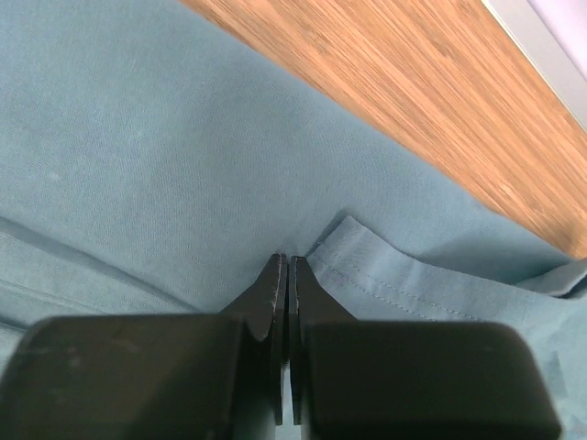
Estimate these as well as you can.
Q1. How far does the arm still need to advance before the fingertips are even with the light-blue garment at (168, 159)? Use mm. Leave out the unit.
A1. 21

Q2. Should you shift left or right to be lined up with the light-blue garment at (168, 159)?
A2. left

